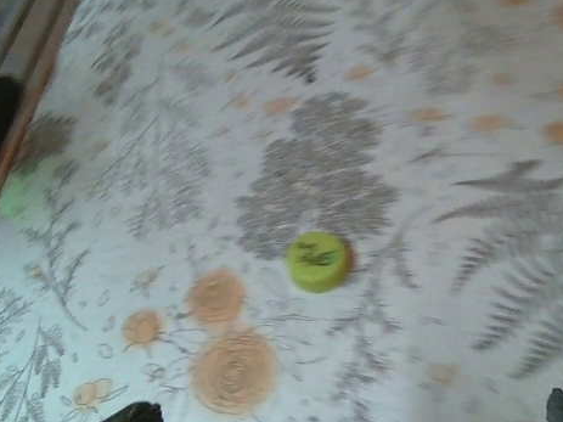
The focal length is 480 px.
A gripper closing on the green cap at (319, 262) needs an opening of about 3 cm.
